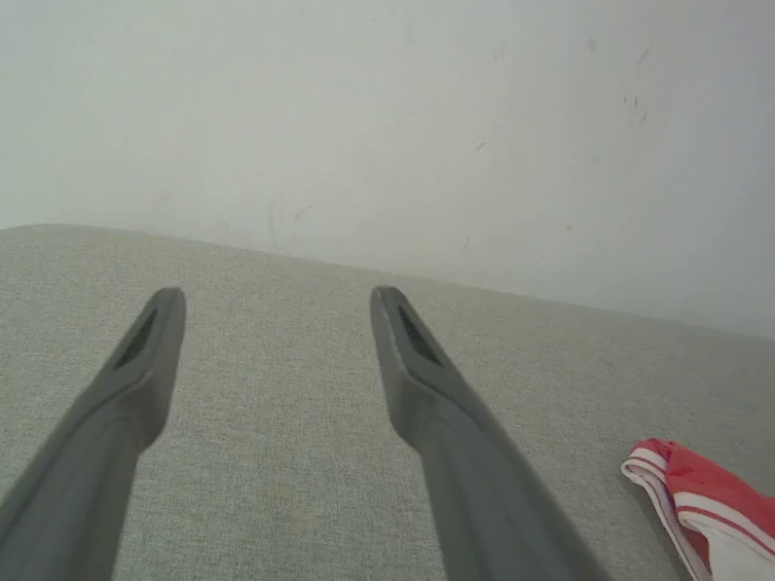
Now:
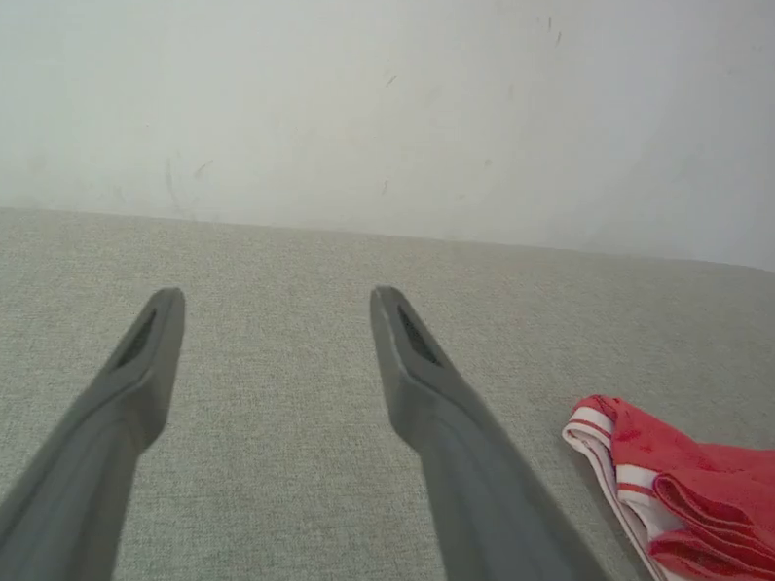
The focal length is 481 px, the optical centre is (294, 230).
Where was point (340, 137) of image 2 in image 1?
[428, 194]
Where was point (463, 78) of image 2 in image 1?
[549, 147]
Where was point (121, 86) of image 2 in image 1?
[242, 138]
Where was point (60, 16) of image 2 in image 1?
[202, 79]
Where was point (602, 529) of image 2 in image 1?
[660, 553]
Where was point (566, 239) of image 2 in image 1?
[648, 310]
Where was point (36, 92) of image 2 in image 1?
[173, 139]
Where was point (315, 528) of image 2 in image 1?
[407, 508]
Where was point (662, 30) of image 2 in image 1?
[750, 113]
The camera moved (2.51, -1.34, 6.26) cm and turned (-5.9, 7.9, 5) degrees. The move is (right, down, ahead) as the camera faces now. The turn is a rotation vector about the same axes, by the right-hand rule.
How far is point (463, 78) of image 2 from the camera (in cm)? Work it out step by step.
Match in image 1: (549, 147)
Lens distortion: small
With the camera's turn undone = (549, 147) rotated by (5.9, -7.9, -5) degrees = (465, 83)
Disparity in y = 83 - 78 = 5 px, too small to triangulate
Depth by eye: about 54.6 cm
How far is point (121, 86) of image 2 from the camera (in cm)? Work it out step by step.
Match in image 1: (242, 138)
Lens distortion: small
With the camera's turn undone = (242, 138) rotated by (5.9, -7.9, -5) degrees = (161, 90)
Disparity in x = 161 - 121 = 40 px
Pixels from centre = 161 - 294 = -133 px
Depth = (focal length * move right - pixels from centre * move ahead) / disparity = (481 * 2.51 - (-133) * 6.26) / 40 = (1207.31 - (-832.58)) / 40 = 2039.89 / 40 = 51.0 cm
